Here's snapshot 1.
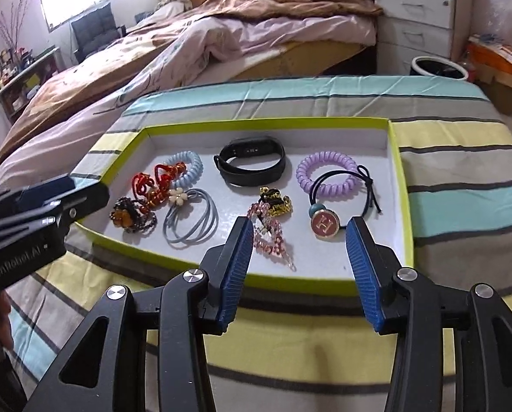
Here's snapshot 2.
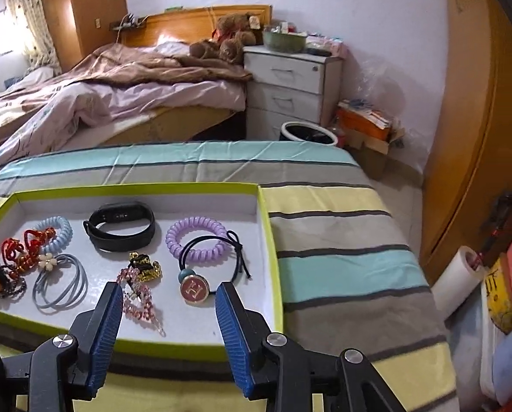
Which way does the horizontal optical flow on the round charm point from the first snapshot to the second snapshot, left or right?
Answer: left
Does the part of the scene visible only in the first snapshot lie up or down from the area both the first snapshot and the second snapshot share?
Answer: down
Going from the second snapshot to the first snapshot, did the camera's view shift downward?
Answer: yes
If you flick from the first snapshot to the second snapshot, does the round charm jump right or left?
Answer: left
